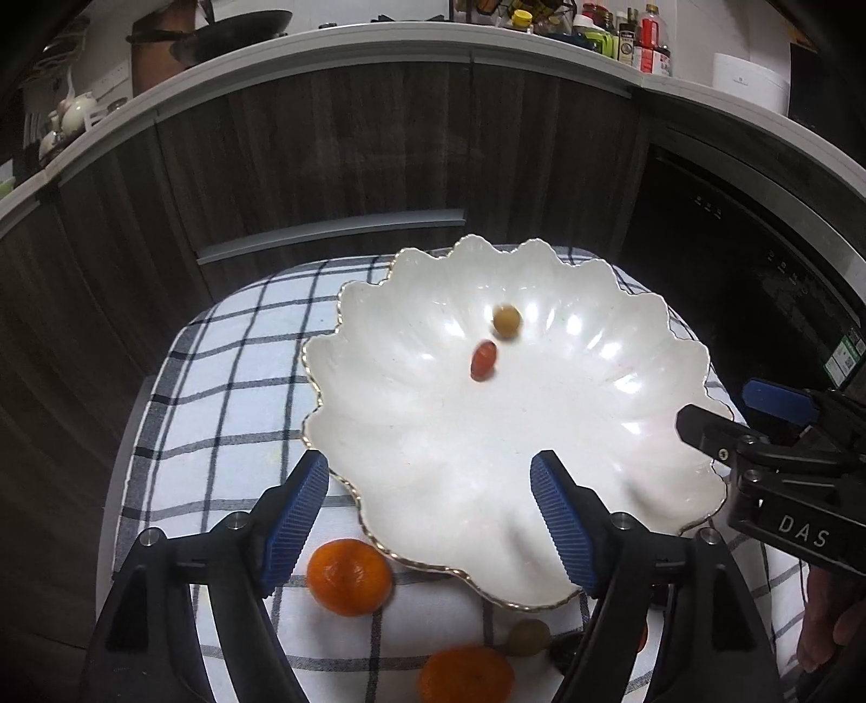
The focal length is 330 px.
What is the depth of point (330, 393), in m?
0.190
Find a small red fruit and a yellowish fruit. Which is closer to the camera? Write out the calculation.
Small red fruit: pixel (483, 360), depth ≈ 24.4 cm
Yellowish fruit: pixel (506, 322), depth ≈ 27.2 cm
Depths: 24.4 < 27.2
Closer: small red fruit
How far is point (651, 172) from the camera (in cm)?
49.7
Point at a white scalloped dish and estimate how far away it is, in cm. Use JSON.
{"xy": [433, 459], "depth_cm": 20.9}
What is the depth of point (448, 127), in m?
0.483
